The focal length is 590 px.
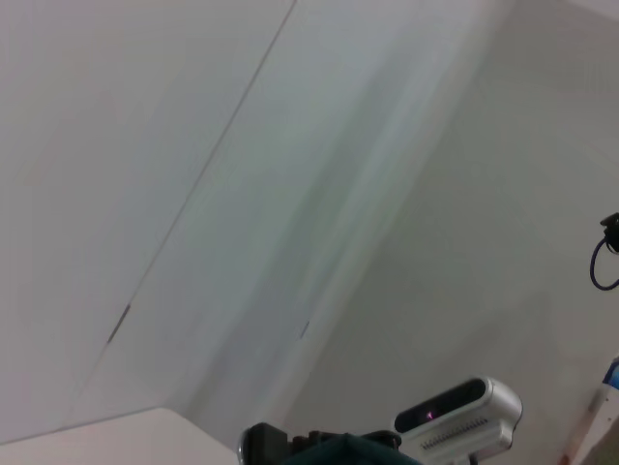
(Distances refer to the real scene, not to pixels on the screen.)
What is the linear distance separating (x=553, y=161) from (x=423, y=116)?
0.553 meters

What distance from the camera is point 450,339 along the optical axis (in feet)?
5.488

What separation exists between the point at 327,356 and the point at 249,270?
91.4 cm

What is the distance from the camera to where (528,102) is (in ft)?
5.624

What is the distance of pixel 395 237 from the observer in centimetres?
171.9

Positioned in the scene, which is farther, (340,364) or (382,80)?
(340,364)

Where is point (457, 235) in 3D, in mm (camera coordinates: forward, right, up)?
(1701, 445, -1)

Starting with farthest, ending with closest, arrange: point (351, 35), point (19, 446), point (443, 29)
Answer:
1. point (443, 29)
2. point (351, 35)
3. point (19, 446)

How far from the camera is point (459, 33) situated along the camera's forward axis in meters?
1.293

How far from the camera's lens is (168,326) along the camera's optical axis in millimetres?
704

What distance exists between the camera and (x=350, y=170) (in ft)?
3.448

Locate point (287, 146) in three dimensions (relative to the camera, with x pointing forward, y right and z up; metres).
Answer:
(0.754, -0.020, 0.114)

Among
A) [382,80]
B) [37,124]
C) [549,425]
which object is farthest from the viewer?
[549,425]

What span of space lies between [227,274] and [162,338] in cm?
12.4

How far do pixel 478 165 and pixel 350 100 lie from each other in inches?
37.24

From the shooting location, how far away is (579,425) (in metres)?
1.611

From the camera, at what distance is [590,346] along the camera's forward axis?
1.628 meters

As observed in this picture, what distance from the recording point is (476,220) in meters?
1.700

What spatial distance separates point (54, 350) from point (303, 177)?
1.438 feet

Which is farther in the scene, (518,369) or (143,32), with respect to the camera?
(518,369)

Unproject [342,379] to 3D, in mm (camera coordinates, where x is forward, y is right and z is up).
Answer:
(1688, 113, -412)

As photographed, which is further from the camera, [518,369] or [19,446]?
[518,369]

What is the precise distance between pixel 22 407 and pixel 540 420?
146.0cm
